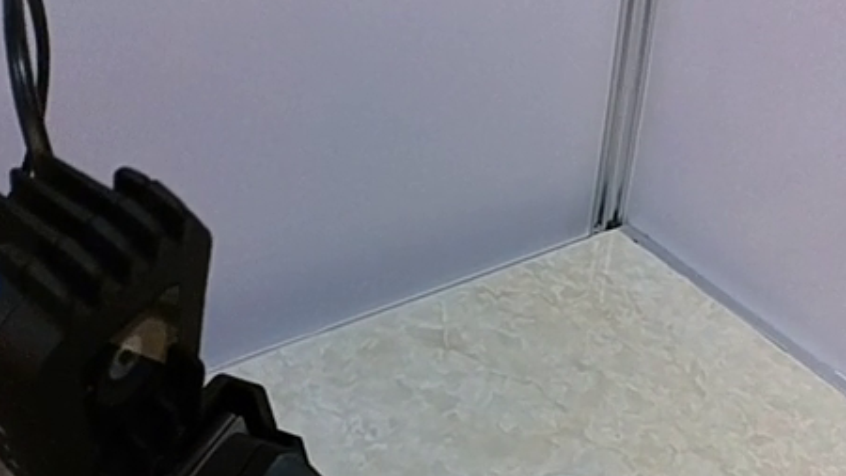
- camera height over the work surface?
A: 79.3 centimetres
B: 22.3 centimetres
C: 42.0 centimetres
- C: 42.0 centimetres
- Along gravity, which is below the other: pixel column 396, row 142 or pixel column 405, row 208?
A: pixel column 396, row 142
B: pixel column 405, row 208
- B: pixel column 405, row 208
